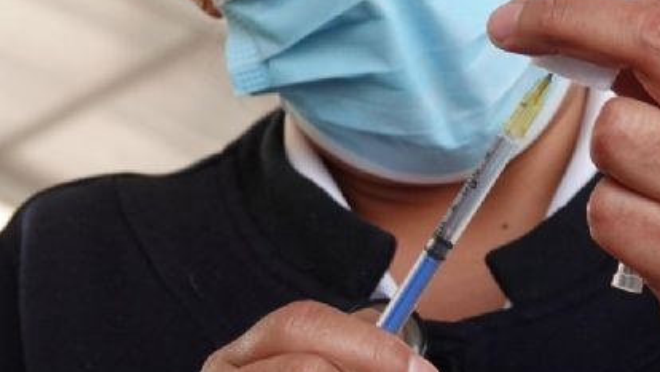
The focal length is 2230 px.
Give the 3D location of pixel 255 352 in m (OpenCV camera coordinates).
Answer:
(-0.04, 0.08, 1.08)

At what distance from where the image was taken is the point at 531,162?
145 centimetres

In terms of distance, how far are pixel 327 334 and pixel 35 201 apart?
1.86ft

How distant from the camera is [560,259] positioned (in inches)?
52.6

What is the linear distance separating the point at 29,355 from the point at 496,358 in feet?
1.10

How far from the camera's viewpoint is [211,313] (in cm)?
142

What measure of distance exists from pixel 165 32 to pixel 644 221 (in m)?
5.99

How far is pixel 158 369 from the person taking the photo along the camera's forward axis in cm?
142

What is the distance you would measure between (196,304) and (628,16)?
554 millimetres

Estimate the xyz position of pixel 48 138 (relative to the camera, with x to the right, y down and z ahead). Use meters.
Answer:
(-0.99, -0.17, 7.91)

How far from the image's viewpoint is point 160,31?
6.87 m

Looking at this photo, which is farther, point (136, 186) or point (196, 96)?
point (196, 96)

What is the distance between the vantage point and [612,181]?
951 mm

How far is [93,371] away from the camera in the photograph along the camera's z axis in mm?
1433

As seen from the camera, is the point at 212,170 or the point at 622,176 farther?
the point at 212,170

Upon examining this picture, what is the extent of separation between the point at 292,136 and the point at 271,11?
9cm

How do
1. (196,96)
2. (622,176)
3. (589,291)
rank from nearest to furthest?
(622,176), (589,291), (196,96)

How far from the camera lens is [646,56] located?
931 millimetres

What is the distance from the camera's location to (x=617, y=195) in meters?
0.95

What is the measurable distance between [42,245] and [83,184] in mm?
71

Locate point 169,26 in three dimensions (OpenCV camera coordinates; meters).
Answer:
(-0.49, -0.49, 6.83)

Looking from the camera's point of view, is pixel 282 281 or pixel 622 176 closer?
pixel 622 176

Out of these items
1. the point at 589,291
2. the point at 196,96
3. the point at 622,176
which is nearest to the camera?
the point at 622,176
